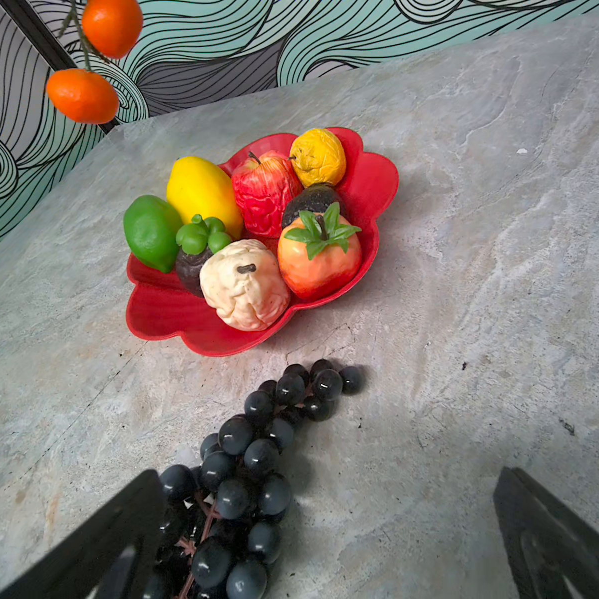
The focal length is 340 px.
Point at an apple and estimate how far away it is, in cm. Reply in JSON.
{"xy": [266, 183], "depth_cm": 29.9}
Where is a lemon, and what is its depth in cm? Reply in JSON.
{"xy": [316, 156], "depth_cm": 30.1}
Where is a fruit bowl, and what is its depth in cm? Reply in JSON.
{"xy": [166, 313], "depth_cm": 29.1}
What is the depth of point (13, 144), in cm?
63.9
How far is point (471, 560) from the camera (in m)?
0.163
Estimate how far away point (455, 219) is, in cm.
28.9
